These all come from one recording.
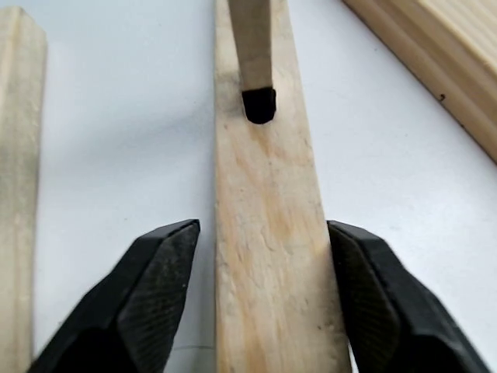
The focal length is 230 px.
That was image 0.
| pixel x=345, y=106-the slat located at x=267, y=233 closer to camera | slat located at x=267, y=233 |
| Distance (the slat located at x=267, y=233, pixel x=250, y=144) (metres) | 0.036 |
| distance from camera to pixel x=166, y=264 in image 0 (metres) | 0.073 |
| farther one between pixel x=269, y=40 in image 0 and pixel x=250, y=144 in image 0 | pixel x=250, y=144 in image 0 |
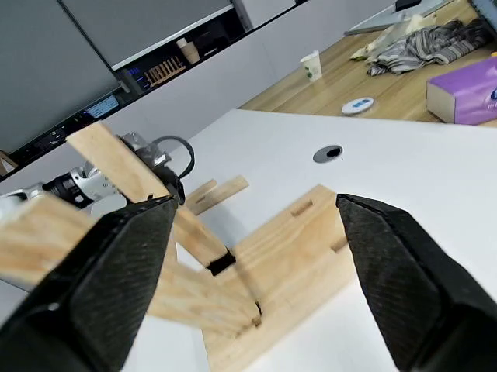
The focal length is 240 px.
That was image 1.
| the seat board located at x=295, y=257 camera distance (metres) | 0.284 |
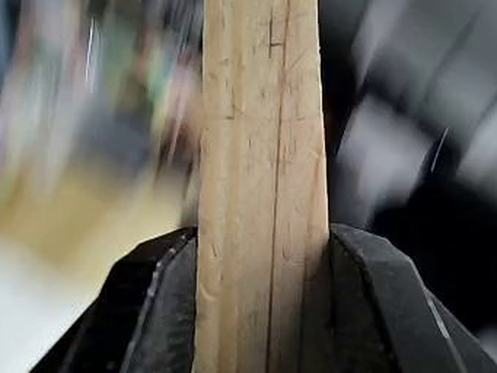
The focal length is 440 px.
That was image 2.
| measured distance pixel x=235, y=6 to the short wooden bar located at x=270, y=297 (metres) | 0.071 |
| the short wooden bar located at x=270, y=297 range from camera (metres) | 0.089 |
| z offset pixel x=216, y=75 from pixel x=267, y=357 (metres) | 0.021 |
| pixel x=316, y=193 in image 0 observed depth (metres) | 0.087 |
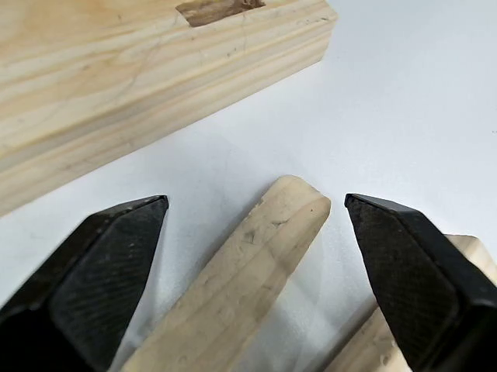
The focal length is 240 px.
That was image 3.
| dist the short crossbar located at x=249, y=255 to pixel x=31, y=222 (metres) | 0.083 |
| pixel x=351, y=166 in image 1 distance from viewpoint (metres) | 0.402 |
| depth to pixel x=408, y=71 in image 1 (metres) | 0.595 |
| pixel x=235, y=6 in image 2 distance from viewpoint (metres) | 0.112 |
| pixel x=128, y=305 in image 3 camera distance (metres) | 0.070 |
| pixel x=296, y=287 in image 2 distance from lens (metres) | 0.089 |
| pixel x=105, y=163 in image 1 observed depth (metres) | 0.243 |
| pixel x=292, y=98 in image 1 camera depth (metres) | 0.862 |
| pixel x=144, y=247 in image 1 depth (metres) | 0.075 |
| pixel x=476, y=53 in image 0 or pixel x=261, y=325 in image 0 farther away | pixel x=476, y=53 in image 0 |
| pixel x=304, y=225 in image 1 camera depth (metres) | 0.317 |
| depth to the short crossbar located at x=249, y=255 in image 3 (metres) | 0.085 |
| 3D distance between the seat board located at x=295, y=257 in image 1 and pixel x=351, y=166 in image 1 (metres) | 0.205 |
